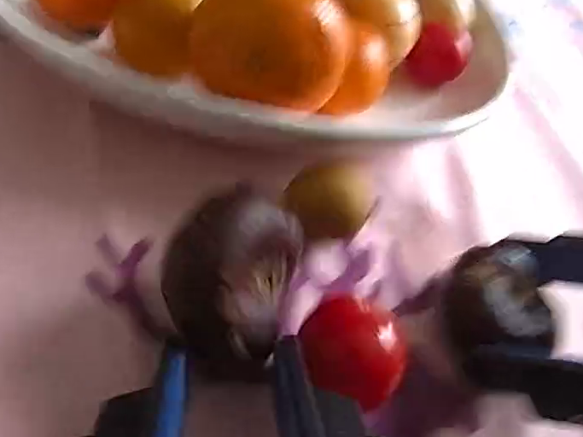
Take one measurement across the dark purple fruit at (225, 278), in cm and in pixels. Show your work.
Actual span ≈ 2.9 cm
Edges: (163, 261), (283, 294)
Span in the image = √((283 − 163)² + (294 − 261)²) = 124 px
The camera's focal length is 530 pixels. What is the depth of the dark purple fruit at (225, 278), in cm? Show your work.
Distance from the camera = focal length × actual span / span in the image = 530 × 2.9 / 124 = 12.4 cm
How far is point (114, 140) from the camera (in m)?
0.170
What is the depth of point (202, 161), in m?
0.173
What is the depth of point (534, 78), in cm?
26.8
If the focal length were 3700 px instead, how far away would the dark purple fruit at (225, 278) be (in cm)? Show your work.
Distance from the camera = focal length × actual span / span in the image = 3700 × 2.9 / 124 = 86.5 cm
